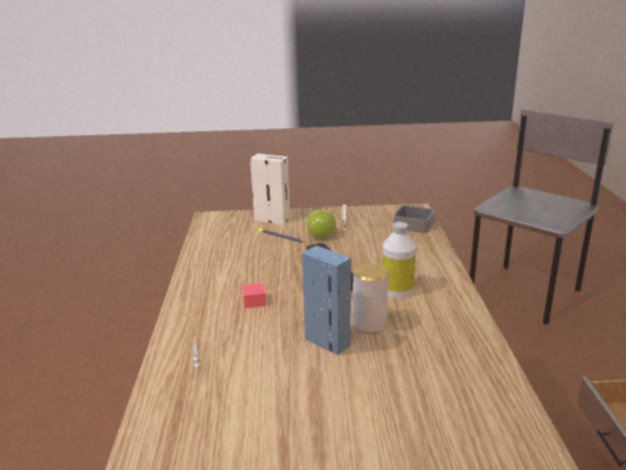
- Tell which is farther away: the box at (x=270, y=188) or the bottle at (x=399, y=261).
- The box is further away.
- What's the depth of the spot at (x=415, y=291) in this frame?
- 4.3 ft.
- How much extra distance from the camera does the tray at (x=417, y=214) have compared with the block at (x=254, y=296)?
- Close to 1.3 ft.
